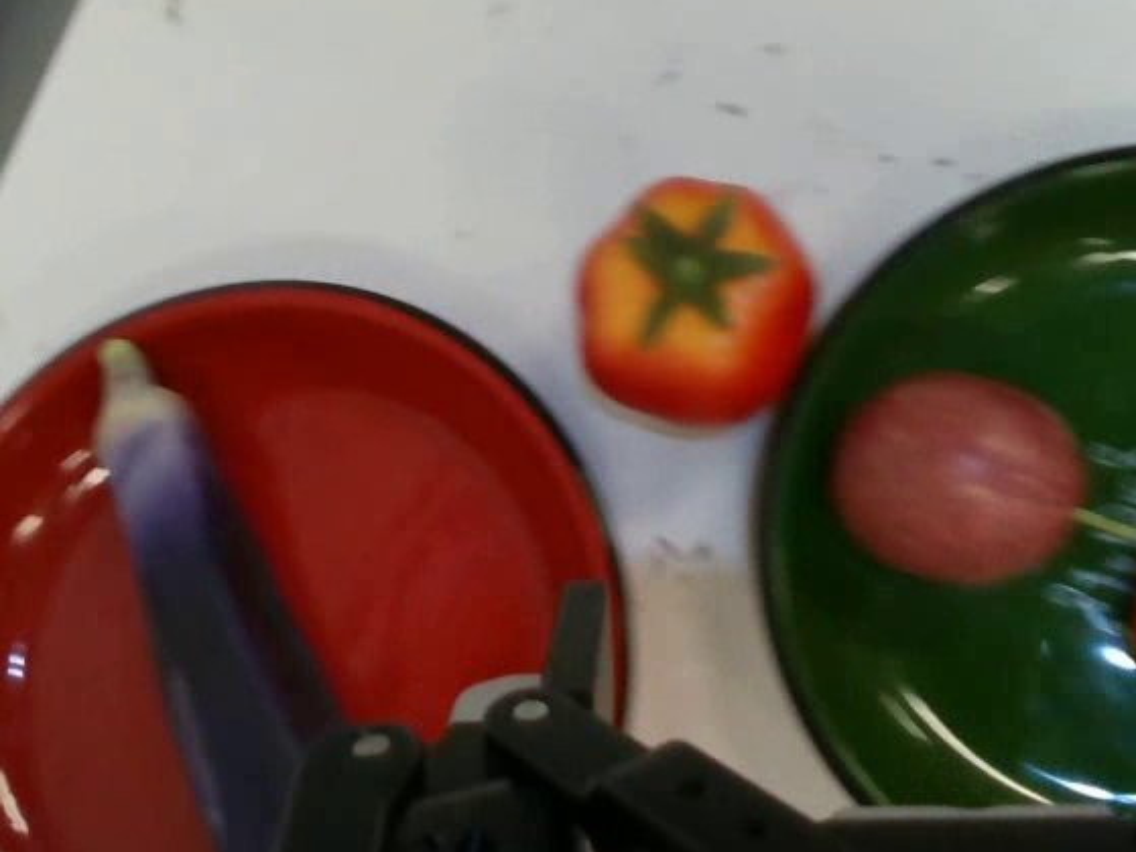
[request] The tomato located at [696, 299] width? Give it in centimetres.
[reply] 6.8
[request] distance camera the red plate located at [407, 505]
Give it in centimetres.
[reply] 40.6
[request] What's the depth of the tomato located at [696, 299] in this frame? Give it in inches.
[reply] 13.6
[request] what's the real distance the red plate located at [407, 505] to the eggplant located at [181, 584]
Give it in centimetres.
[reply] 7.2
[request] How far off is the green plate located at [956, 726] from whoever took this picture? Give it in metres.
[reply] 0.364
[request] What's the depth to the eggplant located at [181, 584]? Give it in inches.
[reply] 14.8
